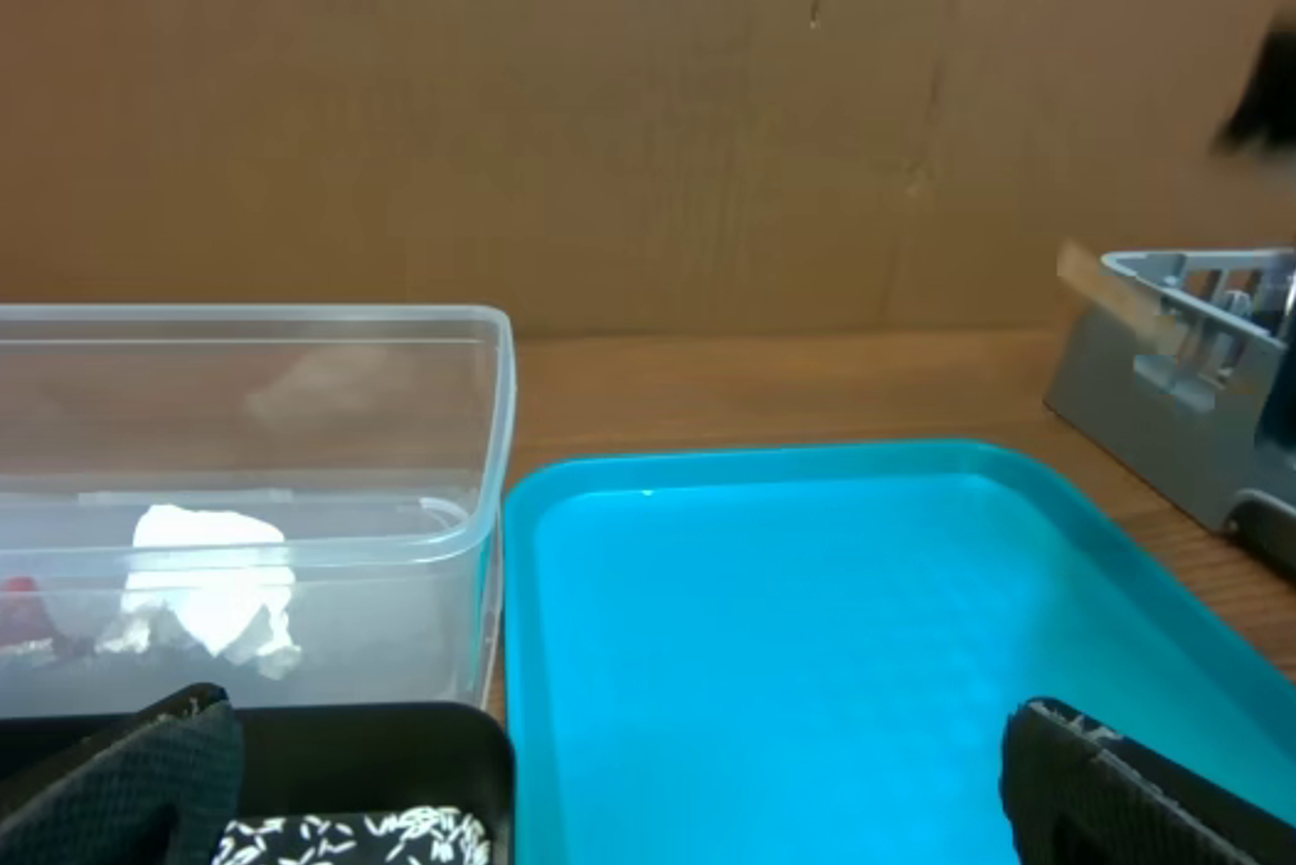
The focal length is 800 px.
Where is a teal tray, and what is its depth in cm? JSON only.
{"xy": [870, 644], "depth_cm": 33.9}
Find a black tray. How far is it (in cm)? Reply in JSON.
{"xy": [449, 740], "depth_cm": 24.6}
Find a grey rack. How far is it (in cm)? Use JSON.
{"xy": [1215, 420], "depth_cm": 42.5}
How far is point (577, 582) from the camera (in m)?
0.368
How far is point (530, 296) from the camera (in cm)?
59.4
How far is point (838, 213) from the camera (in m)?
0.592
